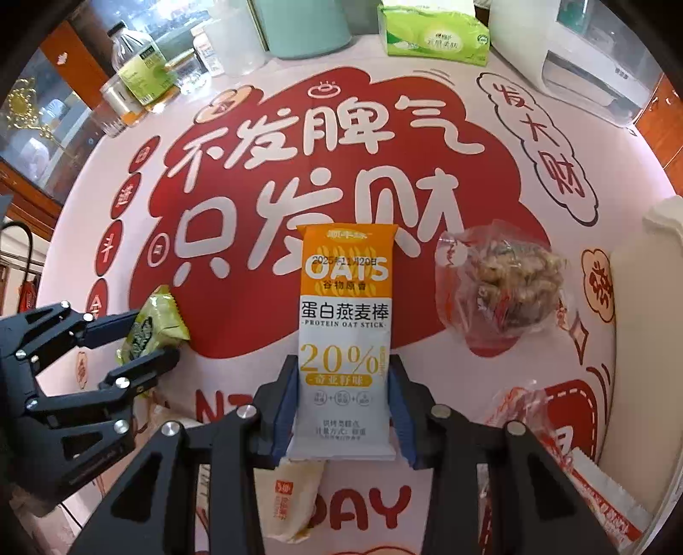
Is the distance from the camera to the spot at (520, 363) smaller than the distance from the camera to the spot at (197, 342)?
(1) No
(2) Yes
2
When you look at this photo, can you tell me which of the two, the spot at (433, 348) or the spot at (488, 182), is positioned farther away from the camera that took it?
(1) the spot at (433, 348)
(2) the spot at (488, 182)
2
What's the distance to the spot at (464, 298) from the camera position?
(1) 0.199 meters
(2) 0.129 meters
(3) 0.084 meters
2
What's the z-distance of the spot at (238, 336) from the camera?
(1) 0.254 meters
(2) 0.143 meters
2
Would you say the spot at (376, 96) sits under 0.1 meters away from the camera?
(1) No
(2) Yes
1
I'm wondering how far the spot at (488, 182) is from the spot at (197, 342).
(1) 0.482 meters
(2) 0.223 meters
2
